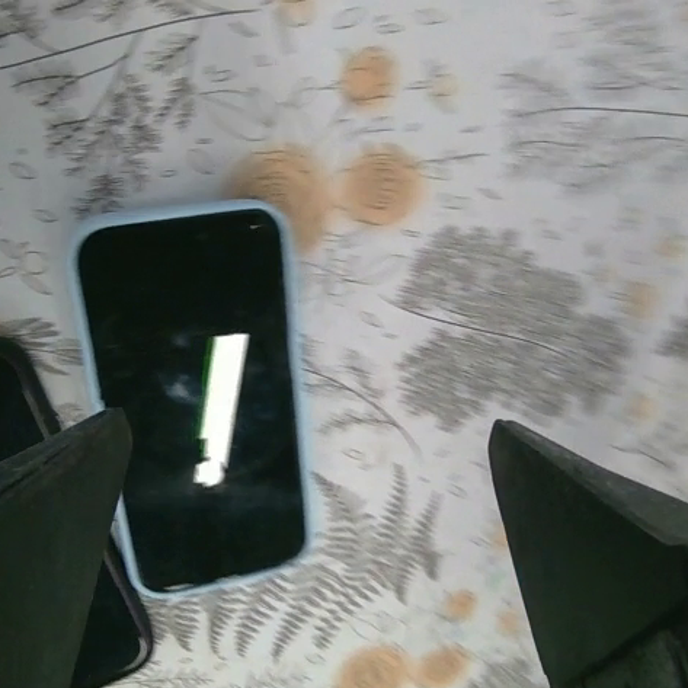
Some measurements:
In image terms, the vertical direction the light blue case at pixel (98, 224) must move to reach the phone case at pixel (3, 348) is down.
From the camera's view, the hand is located, with respect to the phone case at pixel (3, 348), on the right.
To line up with the light blue case at pixel (98, 224), the gripper should sidestep left.
